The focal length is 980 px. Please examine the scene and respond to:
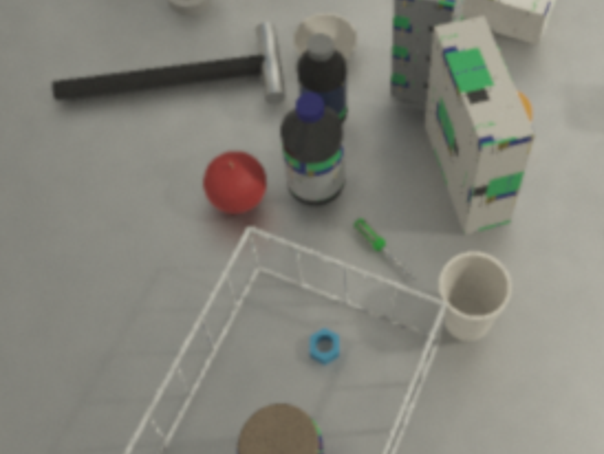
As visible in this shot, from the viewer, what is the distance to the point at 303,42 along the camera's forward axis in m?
1.259

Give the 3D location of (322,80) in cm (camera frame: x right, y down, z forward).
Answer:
(2.4, -16.9, 111.8)

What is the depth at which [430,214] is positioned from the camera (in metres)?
1.151

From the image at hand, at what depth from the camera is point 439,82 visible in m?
1.067

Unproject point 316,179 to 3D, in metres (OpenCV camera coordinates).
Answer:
(0.017, -0.054, 1.107)

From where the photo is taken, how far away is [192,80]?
1.238m

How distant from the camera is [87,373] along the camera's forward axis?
109.3 centimetres

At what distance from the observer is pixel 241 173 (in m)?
1.115

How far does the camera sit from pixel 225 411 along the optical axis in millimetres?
1064

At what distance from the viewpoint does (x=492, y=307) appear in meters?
1.067

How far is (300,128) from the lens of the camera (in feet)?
3.438
